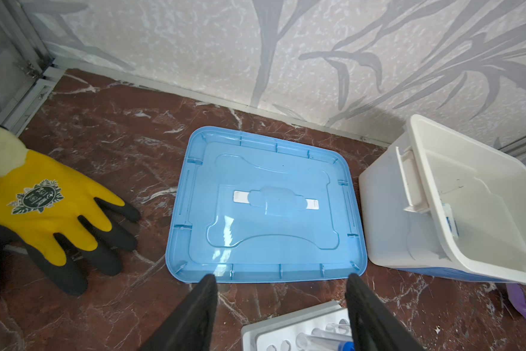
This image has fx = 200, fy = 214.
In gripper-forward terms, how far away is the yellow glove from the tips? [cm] ~14.1 centimeters
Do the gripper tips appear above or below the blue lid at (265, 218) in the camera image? below
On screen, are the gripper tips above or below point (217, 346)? above
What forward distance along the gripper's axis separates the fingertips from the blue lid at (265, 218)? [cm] ~21.7 centimeters
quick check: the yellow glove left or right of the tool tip left
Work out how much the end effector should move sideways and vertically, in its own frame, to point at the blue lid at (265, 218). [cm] left: 2.4 centimeters and down: 13.8 centimeters
